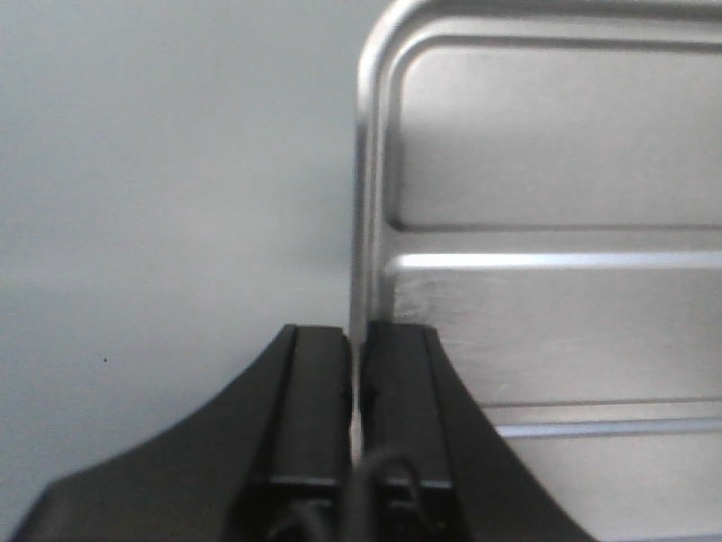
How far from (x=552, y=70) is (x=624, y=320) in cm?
6.6

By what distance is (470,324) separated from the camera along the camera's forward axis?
134mm

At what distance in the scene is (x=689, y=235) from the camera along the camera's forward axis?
13.1 centimetres

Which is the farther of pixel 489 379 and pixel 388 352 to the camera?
pixel 489 379

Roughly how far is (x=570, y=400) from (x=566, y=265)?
3.7cm

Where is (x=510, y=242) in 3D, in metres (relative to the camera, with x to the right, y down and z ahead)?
(0.039, -0.001, 0.134)

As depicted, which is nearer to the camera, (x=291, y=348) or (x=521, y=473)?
(x=521, y=473)

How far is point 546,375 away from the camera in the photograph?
14.3 cm

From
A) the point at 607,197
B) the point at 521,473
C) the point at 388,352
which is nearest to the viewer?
the point at 521,473

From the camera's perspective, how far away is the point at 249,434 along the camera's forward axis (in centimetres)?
7.4

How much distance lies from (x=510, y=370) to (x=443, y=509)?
76 mm

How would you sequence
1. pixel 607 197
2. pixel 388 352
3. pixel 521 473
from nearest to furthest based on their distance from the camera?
1. pixel 521 473
2. pixel 388 352
3. pixel 607 197

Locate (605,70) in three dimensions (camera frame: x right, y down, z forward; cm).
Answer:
(5.3, -3.6, 11.6)

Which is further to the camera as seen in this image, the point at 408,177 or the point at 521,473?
the point at 408,177

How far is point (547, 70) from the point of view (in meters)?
0.116

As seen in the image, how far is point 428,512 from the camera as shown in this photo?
0.069 metres

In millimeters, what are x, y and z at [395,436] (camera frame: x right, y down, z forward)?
(7, 26, 78)

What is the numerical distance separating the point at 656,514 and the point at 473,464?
105 mm

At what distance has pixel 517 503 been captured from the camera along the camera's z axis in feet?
0.212

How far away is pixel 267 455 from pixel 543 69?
0.300ft

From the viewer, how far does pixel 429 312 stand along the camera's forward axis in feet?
0.431

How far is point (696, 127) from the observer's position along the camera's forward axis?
124 mm

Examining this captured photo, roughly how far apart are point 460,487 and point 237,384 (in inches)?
1.51
